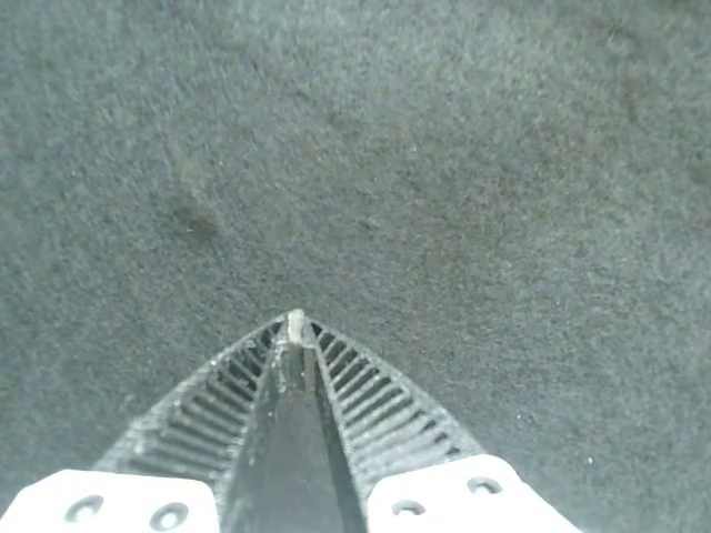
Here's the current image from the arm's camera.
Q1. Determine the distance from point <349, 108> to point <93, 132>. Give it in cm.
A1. 8.7

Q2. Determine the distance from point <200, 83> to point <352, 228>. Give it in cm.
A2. 7.3

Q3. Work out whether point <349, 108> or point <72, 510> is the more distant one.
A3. point <349, 108>

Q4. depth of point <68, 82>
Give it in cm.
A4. 17.5

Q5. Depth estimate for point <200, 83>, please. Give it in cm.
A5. 17.1

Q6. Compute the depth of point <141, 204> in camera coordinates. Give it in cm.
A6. 16.4

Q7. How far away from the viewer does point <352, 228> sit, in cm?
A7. 15.9

